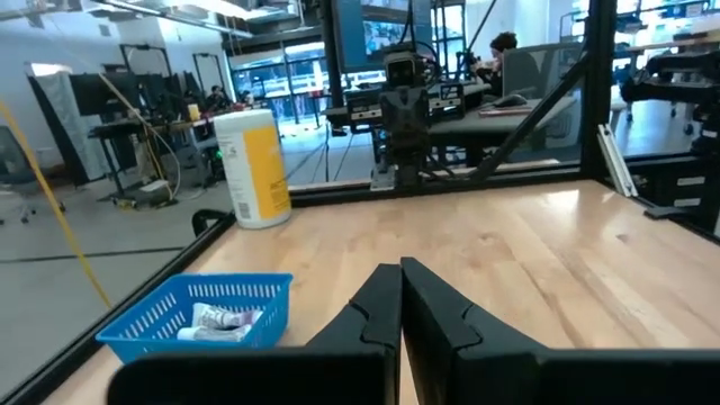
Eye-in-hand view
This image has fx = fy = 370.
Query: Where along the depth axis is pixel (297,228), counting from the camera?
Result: 0.667 m
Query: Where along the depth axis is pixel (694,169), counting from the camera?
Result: 0.692 m
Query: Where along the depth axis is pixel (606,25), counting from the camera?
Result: 0.628 m
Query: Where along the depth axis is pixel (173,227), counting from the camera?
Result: 3.399 m
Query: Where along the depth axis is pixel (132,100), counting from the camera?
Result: 3.990 m
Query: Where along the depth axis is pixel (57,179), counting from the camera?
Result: 4.483 m
